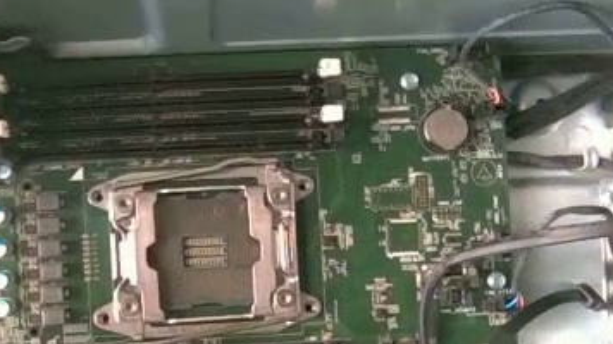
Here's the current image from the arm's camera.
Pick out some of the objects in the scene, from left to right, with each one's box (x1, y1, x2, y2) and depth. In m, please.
1. black RAM slot: [10, 132, 336, 162], 0.311 m
2. black RAM slot: [10, 86, 324, 115], 0.309 m
3. black RAM slot: [12, 74, 324, 110], 0.310 m
4. black RAM slot: [14, 107, 325, 139], 0.310 m

